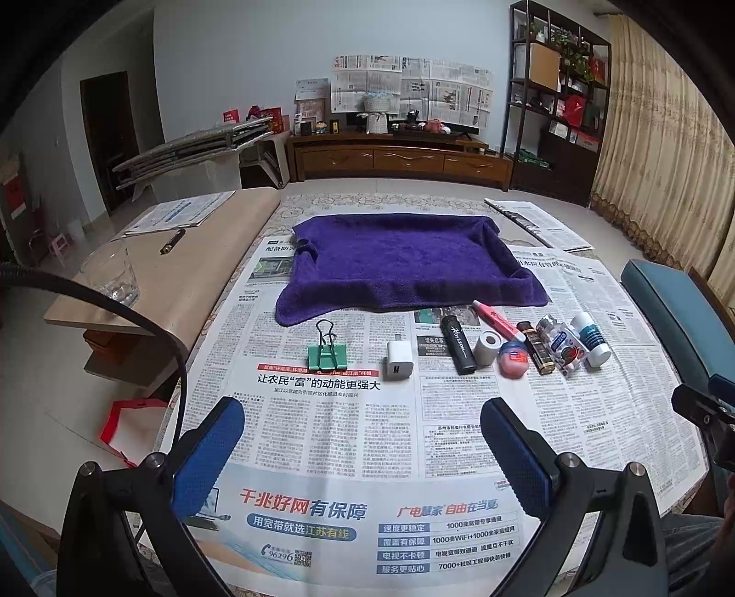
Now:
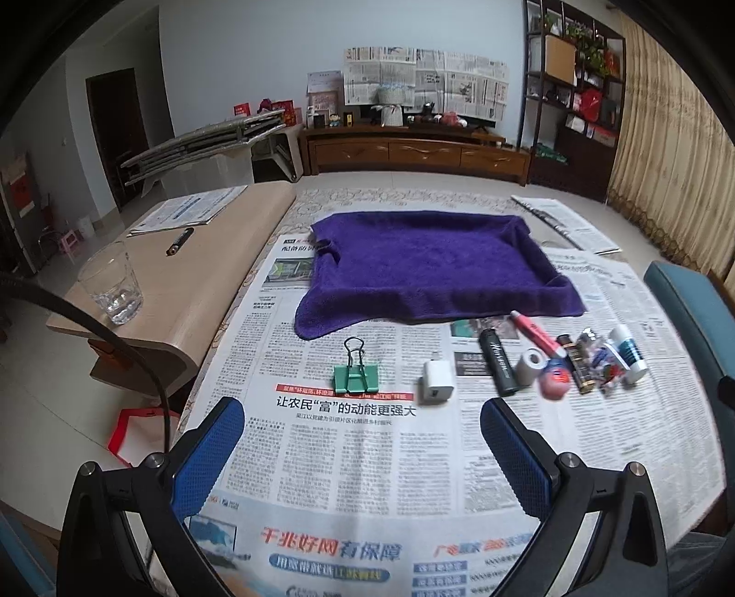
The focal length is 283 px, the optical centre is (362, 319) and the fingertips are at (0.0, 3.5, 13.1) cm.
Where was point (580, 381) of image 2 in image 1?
[540, 363]
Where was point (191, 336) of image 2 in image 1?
[183, 323]
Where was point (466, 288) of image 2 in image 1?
[430, 279]
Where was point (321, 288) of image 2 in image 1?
[298, 280]
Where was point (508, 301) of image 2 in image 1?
[470, 292]
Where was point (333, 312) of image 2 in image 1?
[310, 302]
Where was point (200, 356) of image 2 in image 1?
[190, 342]
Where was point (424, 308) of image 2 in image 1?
[391, 298]
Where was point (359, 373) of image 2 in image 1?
[330, 352]
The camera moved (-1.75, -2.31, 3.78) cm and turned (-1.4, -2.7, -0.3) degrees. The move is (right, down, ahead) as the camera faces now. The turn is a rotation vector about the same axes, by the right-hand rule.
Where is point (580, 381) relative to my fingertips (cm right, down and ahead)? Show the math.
In image 1: (540, 363)
Lens distortion: too large to triangulate
Estimated depth ~ 23.9 cm
Right of the camera ~ 24.1 cm
Down from the camera ~ 6.9 cm
Offset = (right, down, depth) - fingertips = (24.1, 6.9, 23.9) - (0.0, 3.5, 13.1) = (24.1, 3.4, 10.8) cm
Would closing now pinch that exact spot? no
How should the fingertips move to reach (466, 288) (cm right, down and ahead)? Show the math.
In image 1: (430, 279)
Lens distortion: too large to triangulate
Estimated depth ~ 30.5 cm
Right of the camera ~ 11.8 cm
Down from the camera ~ -3.6 cm
Offset = (right, down, depth) - fingertips = (11.8, -3.6, 30.5) - (0.0, 3.5, 13.1) = (11.8, -7.1, 17.4) cm
Would closing now pinch that exact spot? no
